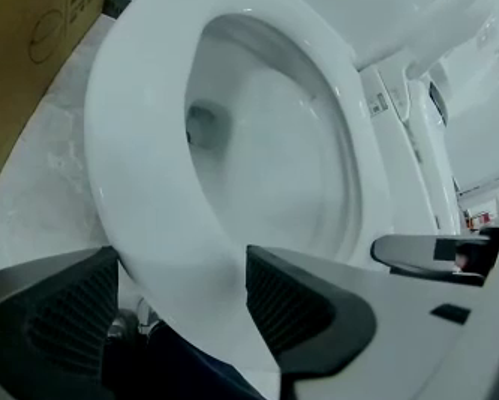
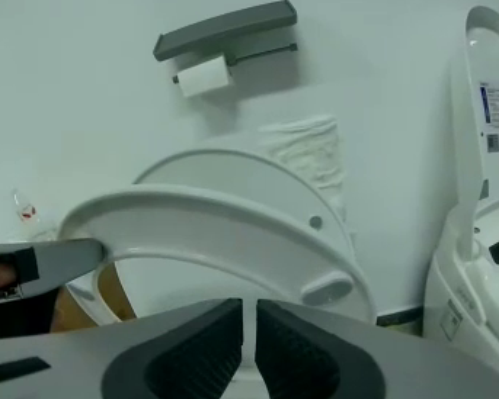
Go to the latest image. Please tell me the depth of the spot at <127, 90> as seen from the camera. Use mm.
492 millimetres
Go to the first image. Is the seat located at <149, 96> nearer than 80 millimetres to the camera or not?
no
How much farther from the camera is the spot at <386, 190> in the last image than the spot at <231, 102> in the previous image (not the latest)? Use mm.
131 millimetres
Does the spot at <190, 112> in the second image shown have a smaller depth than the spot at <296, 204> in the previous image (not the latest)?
no
